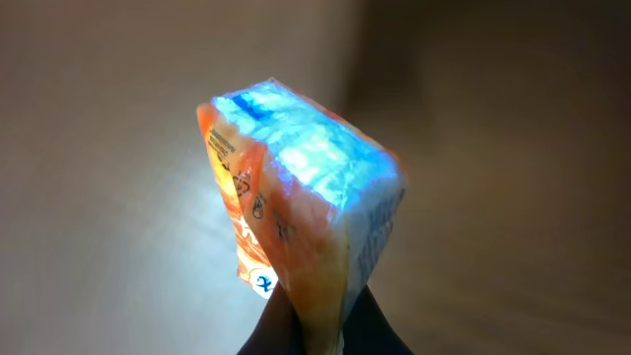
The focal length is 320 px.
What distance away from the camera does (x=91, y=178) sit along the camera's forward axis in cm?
19.4

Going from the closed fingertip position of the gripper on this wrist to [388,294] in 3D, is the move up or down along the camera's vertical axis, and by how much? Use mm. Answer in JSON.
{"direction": "down", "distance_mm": 39}

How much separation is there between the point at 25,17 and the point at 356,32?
0.171 metres

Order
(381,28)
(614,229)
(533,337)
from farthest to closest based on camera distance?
(533,337)
(614,229)
(381,28)

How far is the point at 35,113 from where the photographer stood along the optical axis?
18.3 cm

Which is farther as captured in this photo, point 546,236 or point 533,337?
point 533,337

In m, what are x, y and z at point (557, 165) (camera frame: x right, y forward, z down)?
(0.125, 0.162, -0.006)

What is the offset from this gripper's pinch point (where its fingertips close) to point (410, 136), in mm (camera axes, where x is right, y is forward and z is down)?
(51, 71, -55)

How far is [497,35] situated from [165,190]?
194 millimetres

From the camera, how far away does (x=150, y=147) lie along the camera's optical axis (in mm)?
182

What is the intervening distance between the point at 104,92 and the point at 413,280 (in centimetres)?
20.9

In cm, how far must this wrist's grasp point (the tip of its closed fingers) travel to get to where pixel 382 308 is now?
12.8

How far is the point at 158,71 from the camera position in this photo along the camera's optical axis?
16.7 centimetres

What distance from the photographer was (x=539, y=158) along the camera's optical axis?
0.162 meters

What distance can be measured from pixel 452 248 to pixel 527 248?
4.2 centimetres

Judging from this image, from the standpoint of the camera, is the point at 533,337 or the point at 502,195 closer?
the point at 502,195

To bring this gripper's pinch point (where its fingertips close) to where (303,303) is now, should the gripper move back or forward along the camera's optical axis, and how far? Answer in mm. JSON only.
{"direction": "back", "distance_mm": 30}

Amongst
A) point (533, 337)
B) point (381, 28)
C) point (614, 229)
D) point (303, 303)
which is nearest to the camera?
point (303, 303)

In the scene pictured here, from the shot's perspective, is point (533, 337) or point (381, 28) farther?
point (533, 337)

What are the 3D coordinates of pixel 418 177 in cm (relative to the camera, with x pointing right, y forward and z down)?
(5.7, 17.2, 0.0)

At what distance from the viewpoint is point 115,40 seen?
0.538 feet

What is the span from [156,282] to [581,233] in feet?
0.855

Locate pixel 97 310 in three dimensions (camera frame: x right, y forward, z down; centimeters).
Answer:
(-15.8, 23.2, 9.8)

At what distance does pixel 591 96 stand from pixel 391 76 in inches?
3.69

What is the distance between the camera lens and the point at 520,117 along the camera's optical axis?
0.513ft

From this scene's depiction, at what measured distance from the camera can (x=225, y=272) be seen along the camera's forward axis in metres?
0.208

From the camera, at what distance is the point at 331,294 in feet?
0.200
